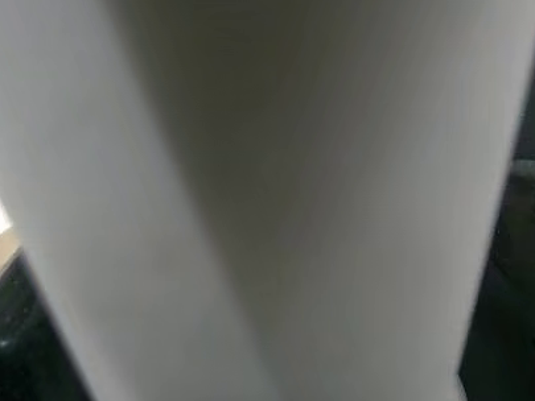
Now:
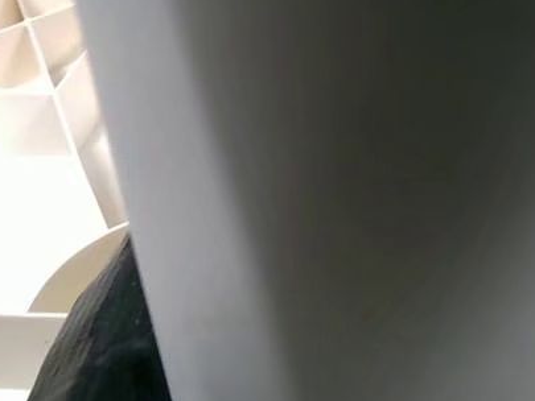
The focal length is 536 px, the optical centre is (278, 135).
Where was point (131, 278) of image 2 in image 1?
on the gripper
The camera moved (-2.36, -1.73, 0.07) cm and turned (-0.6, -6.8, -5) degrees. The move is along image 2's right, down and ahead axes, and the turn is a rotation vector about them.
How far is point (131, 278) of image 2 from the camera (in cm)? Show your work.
In image 1: it moves with the camera, so can't triangulate
Estimated depth ≈ 6.4 cm
